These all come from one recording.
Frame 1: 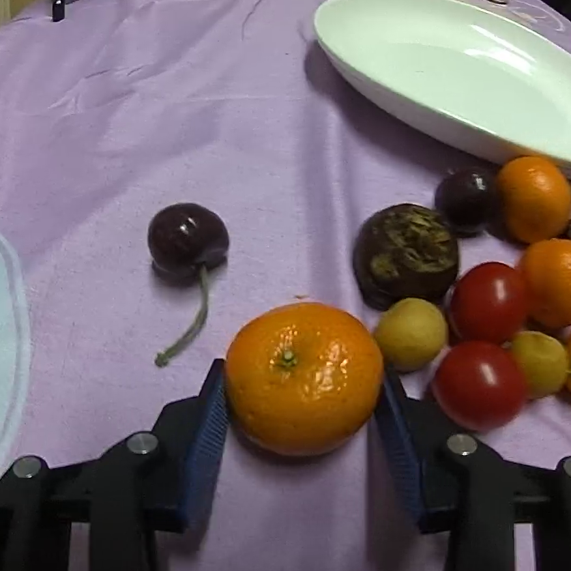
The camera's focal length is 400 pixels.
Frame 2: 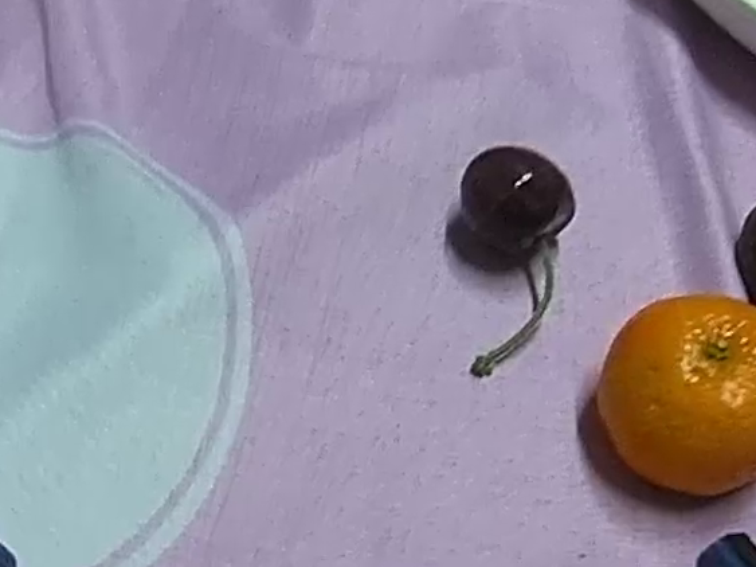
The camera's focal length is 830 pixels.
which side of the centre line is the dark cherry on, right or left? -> Right
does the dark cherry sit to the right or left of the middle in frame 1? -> Left
